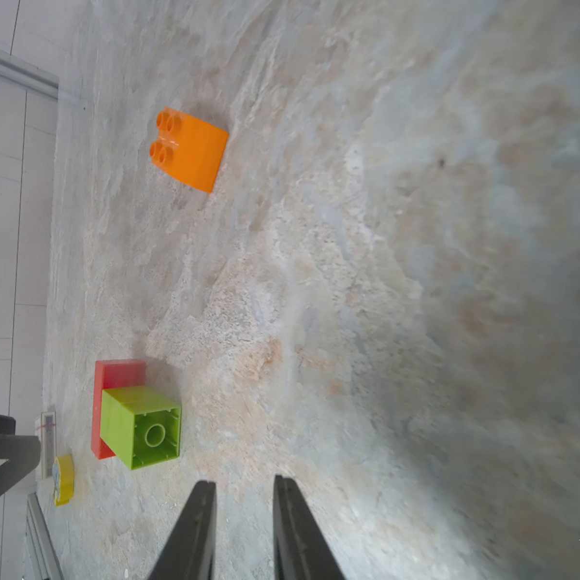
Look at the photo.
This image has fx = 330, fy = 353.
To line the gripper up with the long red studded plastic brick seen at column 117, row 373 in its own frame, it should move 9.5 cm to the left and 6.2 cm down.
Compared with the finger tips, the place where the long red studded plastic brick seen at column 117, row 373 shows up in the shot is higher.
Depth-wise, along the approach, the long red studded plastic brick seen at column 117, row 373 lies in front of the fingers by 13.4 cm.
